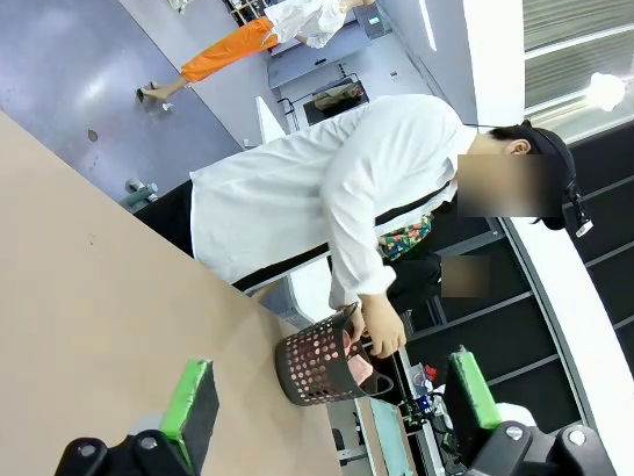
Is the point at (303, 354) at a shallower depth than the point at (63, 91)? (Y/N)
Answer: Y
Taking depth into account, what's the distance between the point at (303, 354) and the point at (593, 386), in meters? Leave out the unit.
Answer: 3.5
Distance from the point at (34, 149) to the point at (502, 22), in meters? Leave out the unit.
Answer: 3.4
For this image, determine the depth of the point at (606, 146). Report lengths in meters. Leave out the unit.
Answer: 4.0
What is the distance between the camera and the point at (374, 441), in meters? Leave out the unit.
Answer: 1.9
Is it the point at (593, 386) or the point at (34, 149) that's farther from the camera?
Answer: point at (593, 386)
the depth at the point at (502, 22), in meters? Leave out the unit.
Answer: 2.9
